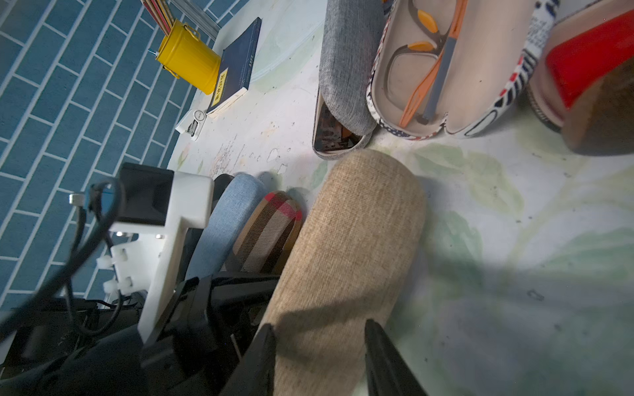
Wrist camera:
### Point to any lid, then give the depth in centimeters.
(349,240), 11.1 cm

